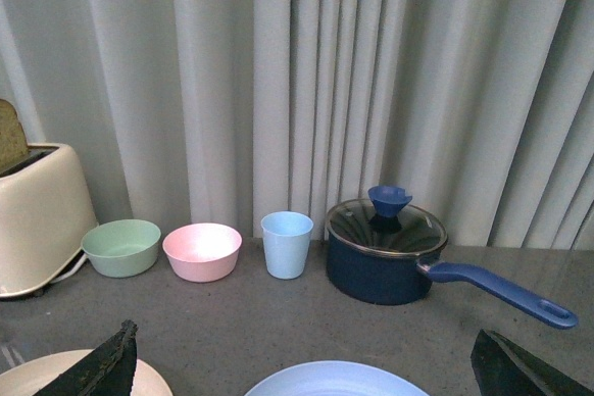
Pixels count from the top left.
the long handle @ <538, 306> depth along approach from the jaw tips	25 cm
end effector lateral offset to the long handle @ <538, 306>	right 27 cm
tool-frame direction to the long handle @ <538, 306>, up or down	down
